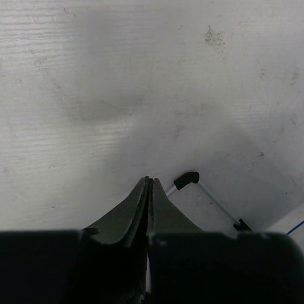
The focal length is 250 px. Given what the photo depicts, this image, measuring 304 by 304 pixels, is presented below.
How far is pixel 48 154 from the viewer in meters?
0.210

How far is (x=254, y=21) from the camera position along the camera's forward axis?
20.2 cm

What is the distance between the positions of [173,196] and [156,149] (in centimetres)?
5.7

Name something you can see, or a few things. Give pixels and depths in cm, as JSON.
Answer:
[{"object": "table", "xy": [85, 76], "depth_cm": 19.2}]

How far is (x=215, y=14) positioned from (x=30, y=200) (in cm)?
22.0

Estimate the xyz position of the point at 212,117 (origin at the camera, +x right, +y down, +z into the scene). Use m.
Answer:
(0.056, -0.032, 0.229)

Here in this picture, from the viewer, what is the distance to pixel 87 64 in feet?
0.619

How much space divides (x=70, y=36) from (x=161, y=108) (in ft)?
0.289

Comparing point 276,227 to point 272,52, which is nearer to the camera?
point 272,52

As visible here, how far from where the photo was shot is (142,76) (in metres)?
0.201

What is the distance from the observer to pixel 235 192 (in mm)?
272

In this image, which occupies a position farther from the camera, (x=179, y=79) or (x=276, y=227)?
(x=276, y=227)

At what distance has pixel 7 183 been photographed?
212mm

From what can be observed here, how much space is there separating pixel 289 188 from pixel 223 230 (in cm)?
9.2

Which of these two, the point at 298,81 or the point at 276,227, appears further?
the point at 276,227

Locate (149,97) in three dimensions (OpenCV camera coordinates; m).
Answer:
(-0.002, -0.045, 0.209)

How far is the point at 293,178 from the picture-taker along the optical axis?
0.283 m

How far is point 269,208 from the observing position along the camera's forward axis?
0.294 meters
